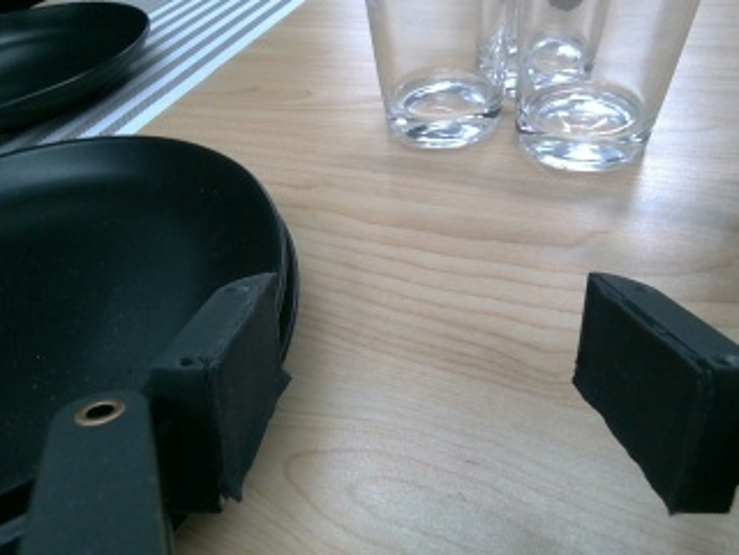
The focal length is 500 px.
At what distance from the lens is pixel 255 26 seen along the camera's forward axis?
429 mm

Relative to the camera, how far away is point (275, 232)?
0.168m

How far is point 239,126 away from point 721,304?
0.264 meters

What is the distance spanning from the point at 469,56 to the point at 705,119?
0.131m

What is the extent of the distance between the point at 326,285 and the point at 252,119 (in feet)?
0.517

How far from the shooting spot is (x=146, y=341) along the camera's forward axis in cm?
17.3

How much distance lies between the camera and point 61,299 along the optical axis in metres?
0.195

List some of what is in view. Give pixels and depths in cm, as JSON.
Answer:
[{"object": "large black plate", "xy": [40, 267], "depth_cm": 20.9}]

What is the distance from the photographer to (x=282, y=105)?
0.318 meters

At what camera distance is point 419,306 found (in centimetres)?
18.9

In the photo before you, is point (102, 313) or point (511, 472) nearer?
point (511, 472)

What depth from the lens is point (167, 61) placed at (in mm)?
395

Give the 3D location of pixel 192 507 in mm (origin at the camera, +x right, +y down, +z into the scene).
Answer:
(-24, 32, 70)

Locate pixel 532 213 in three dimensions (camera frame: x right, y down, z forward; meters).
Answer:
(0.071, -0.028, 0.216)

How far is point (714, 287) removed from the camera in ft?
0.575

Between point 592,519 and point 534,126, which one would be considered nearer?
point 592,519

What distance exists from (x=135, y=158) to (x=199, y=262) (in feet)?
0.233

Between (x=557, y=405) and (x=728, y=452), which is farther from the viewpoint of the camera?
(x=557, y=405)
